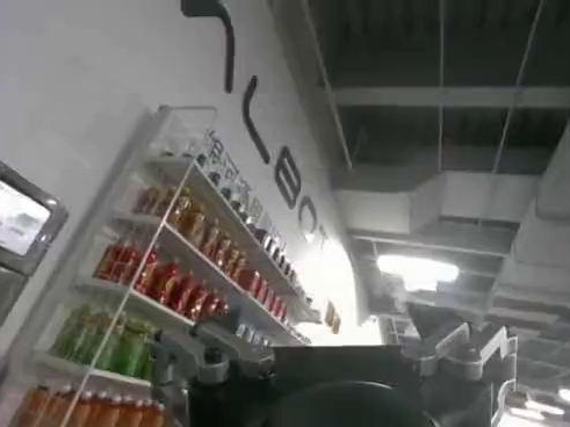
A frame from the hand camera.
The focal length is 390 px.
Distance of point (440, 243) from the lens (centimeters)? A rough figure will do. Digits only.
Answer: 575
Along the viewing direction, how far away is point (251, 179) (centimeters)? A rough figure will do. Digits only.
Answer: 314
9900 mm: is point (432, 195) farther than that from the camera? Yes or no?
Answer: no
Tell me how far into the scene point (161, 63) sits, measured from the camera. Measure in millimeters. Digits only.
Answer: 2077
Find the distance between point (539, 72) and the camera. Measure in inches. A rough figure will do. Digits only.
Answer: 137
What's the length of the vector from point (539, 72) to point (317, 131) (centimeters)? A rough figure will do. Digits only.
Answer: 229
